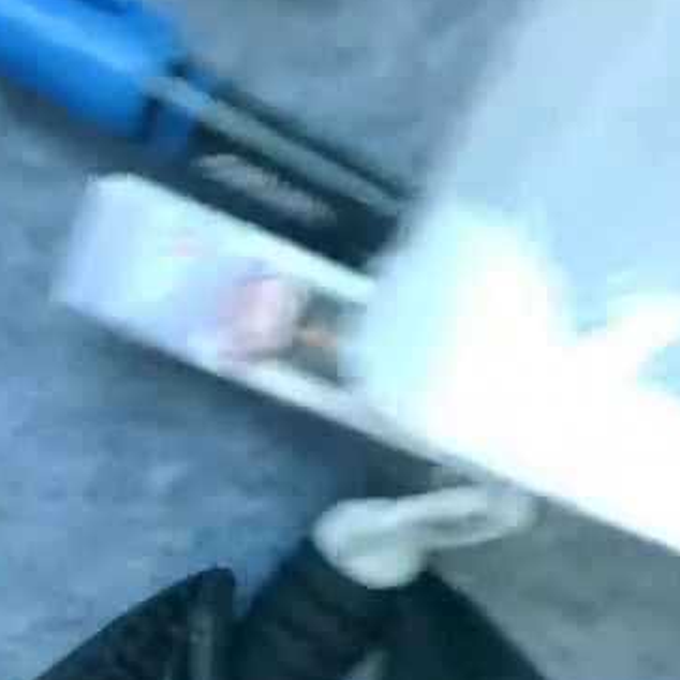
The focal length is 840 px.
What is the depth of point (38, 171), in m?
0.104
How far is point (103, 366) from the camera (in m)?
0.110
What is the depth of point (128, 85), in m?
0.091
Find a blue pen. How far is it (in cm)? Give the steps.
Location: (96, 51)
Opposite edges: (116, 134), (177, 31)
Apparent size = √((177 − 116)² + (134 − 31)²) = 120 px
Real size ≈ 1.3 cm
Depth = focal length × real size / apparent size = 840 × 1.3 / 120 = 9.1 cm
